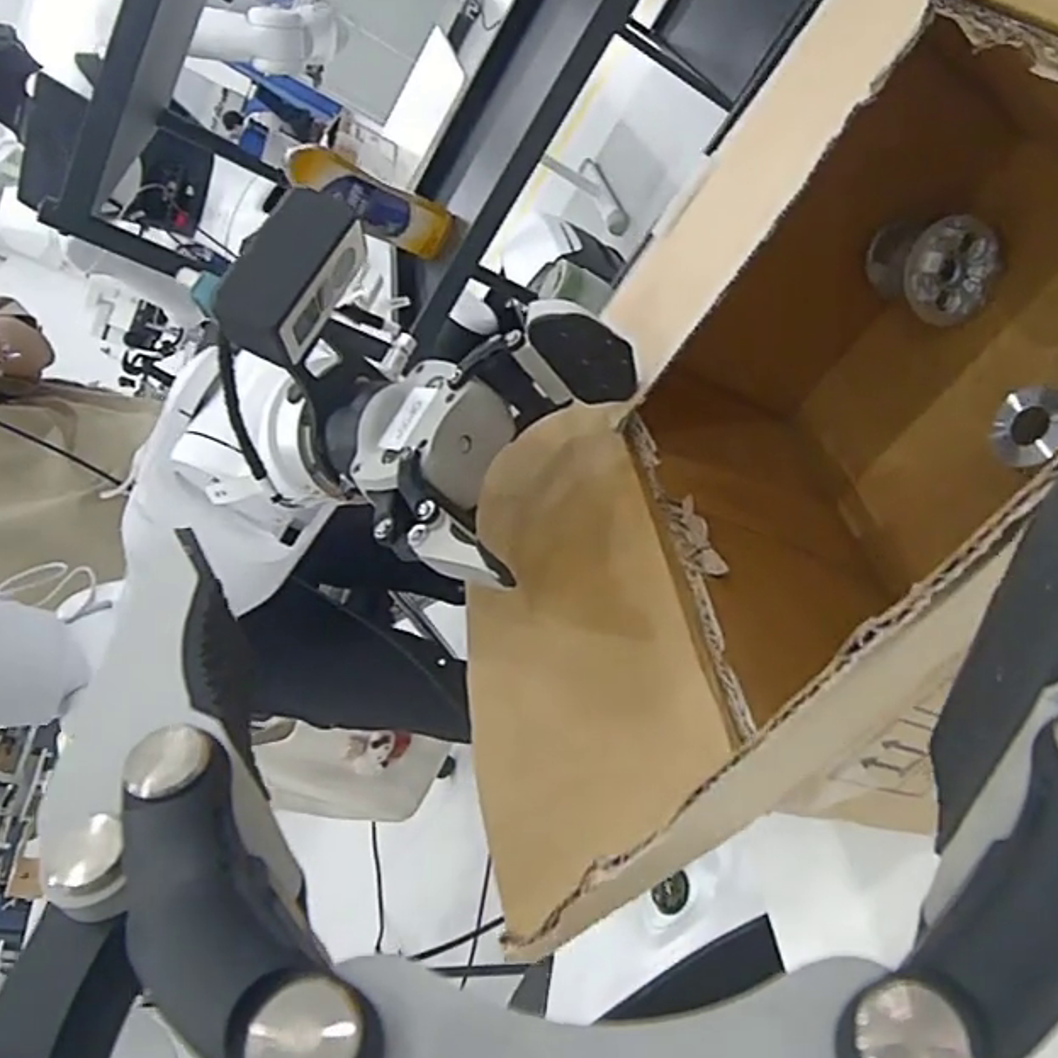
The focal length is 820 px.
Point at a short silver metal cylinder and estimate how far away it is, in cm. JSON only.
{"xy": [1038, 418], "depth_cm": 36.6}
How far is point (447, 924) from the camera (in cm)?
134.0
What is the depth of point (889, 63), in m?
0.314
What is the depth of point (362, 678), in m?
0.955
